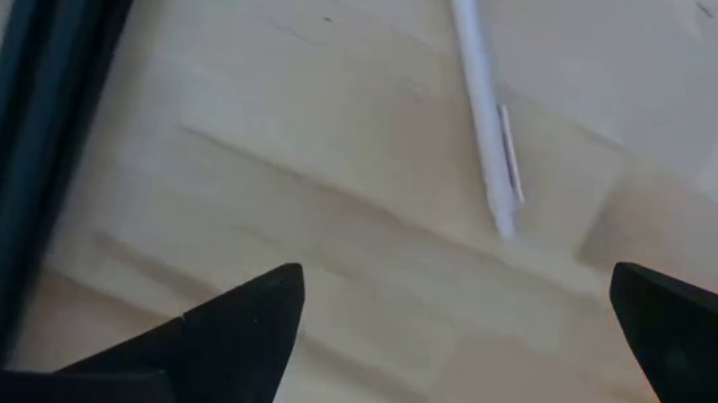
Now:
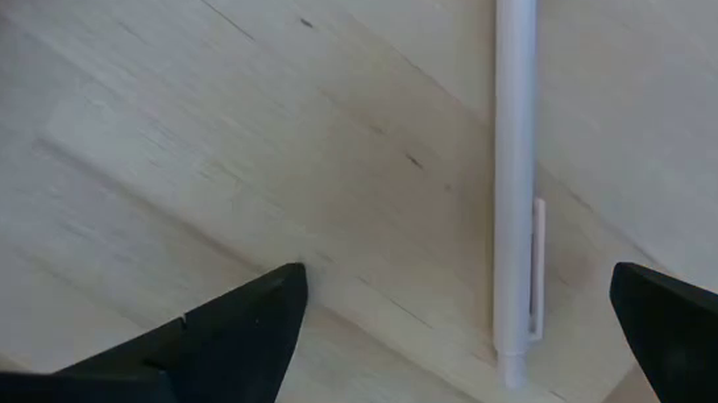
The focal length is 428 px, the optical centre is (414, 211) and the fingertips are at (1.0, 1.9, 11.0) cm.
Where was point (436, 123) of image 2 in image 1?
[423, 68]
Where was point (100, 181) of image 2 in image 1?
[221, 145]
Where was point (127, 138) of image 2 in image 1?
[232, 115]
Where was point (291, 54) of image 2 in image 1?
[323, 41]
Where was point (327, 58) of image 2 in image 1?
[345, 39]
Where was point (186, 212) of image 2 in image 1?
[273, 158]
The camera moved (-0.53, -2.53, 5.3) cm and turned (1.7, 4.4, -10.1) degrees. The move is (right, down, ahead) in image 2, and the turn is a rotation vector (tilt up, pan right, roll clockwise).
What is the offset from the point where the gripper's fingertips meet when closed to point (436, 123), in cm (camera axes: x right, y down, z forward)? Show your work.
Match in image 1: (423, 68)
Lens distortion: small
Without the rotation = (423, 68) rotated by (-1.7, -4.4, 10.1) degrees = (414, 83)
Disparity in y = 83 - 123 = -40 px
Pixels from centre = 83 - 211 = -128 px
Depth = (focal length * move down - pixels from centre * move ahead) / disparity = (428 * (-2.53) - (-128) * 5.3) / (-40) = (-1082.84 - (-678.4)) / (-40) = -404.44 / (-40) = 10.1 cm
Right of the camera = (x - centre x) * depth / focal length = (436 - 414) * 10.1 / 428 = 0.5 cm
Down from the camera = (y - centre y) * depth / focal length = (123 - 211) * 10.1 / 428 = -2.1 cm
Offset = (right, down, depth) - fingertips = (0.5, -2.1, 10.1) - (1.0, 1.9, 11.0) = (-0.5, -4.0, -0.9) cm
Would the fingertips close on that exact spot? no
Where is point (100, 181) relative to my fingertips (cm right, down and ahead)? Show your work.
Match in image 1: (221, 145)
Lens distortion: small
Without the rotation = (221, 145) rotated by (-1.7, -4.4, 10.1) degrees = (195, 119)
Disparity in x = 195 - 100 = 95 px
Pixels from centre = 195 - 414 = -219 px
Depth = (focal length * move right - pixels from centre * move ahead) / disparity = (428 * (-0.53) - (-219) * 5.3) / 95 = (-226.84 - (-1160.7)) / 95 = 933.86 / 95 = 9.8 cm
Right of the camera = (x - centre x) * depth / focal length = (100 - 414) * 9.8 / 428 = -7.2 cm
Down from the camera = (y - centre y) * depth / focal length = (181 - 211) * 9.8 / 428 = -0.7 cm
Offset = (right, down, depth) - fingertips = (-7.2, -0.7, 9.8) - (1.0, 1.9, 11.0) = (-8.2, -2.6, -1.2) cm
Would the fingertips close on that exact spot? no
